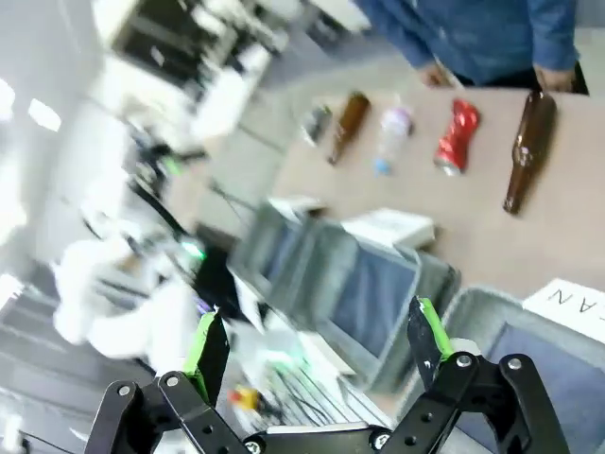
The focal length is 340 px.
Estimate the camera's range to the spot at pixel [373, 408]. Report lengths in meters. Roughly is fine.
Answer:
0.57 meters.
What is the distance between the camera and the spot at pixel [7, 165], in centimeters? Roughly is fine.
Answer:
244 centimeters.
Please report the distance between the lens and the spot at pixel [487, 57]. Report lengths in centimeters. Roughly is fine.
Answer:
57 centimeters.
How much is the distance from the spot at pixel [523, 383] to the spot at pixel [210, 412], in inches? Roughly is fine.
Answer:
4 inches.
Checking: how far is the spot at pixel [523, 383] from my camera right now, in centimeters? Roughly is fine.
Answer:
8 centimeters.
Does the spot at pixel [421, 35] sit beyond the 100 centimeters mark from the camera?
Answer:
Nope.
